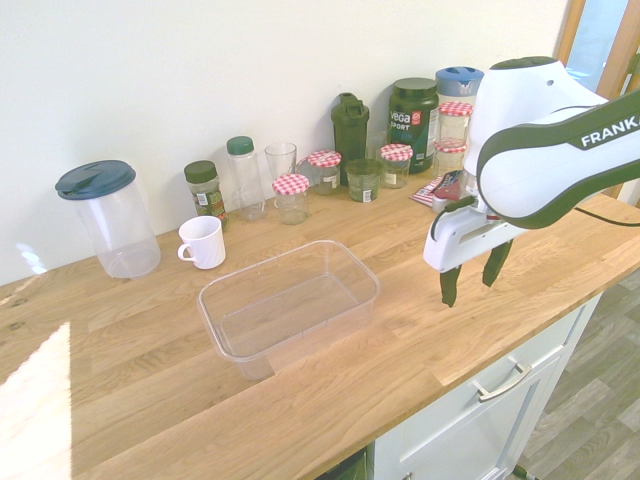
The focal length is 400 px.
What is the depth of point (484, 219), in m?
0.52
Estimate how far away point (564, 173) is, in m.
0.33
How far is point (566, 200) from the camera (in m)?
0.34
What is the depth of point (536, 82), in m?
0.41
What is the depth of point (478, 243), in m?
0.54
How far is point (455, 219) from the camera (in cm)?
50.0
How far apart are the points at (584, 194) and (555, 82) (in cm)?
14.8
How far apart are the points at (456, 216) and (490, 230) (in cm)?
6.9
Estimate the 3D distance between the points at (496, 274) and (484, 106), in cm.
28.7
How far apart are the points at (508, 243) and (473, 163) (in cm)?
17.3
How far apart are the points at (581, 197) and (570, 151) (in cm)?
4.0
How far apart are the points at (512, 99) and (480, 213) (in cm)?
14.6
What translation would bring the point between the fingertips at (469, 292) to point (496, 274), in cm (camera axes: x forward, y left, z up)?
-0.8, -4.0, 3.0
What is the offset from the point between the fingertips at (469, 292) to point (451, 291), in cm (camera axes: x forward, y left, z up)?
-4.6, 4.4, 0.8
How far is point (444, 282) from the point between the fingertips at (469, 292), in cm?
7.0
